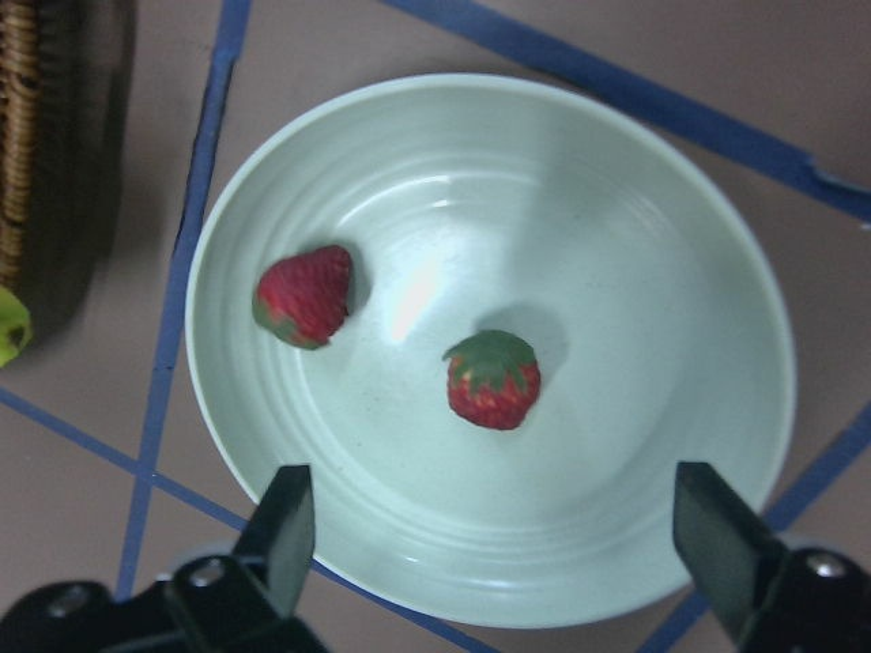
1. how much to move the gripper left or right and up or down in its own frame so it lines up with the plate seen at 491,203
right: 0.1 cm, then up: 6.7 cm
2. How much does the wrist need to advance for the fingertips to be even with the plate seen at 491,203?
4.9 cm
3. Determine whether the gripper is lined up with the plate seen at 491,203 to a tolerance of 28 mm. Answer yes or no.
no
